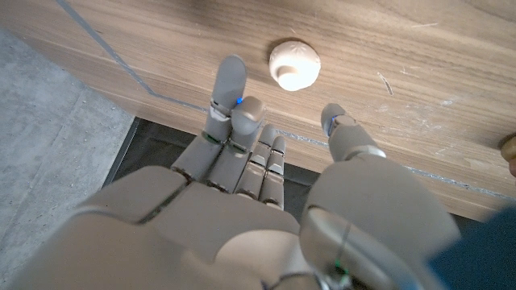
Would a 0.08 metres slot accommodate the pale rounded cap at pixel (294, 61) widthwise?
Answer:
Yes
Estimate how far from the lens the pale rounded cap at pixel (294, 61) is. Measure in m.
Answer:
0.160 metres
